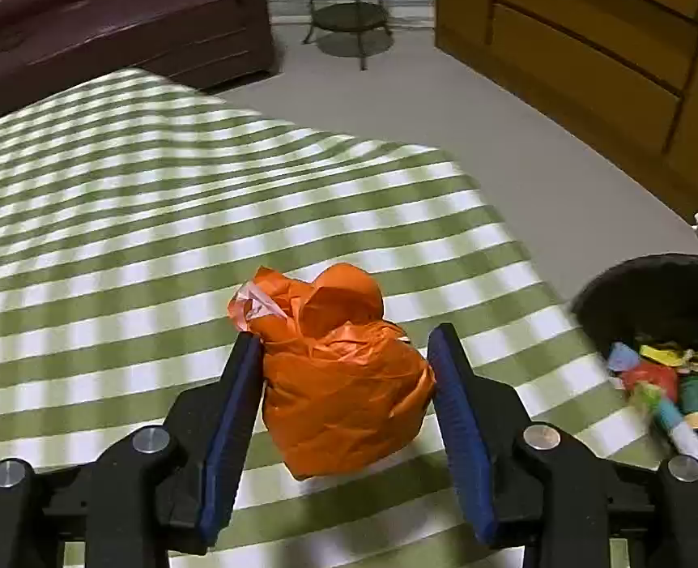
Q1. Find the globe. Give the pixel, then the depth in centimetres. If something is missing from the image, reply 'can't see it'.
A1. can't see it

Q2. Which is the closer of the two, the point at [636, 131] or the point at [227, 234]?
A2. The point at [227, 234], by the look of it.

Q3. Where in the image do you see an orange bag, and how far from the camera (in centimetres)? If something is missing from the image, reply 'can't see it'.
A3. [337, 373], 10.3 cm

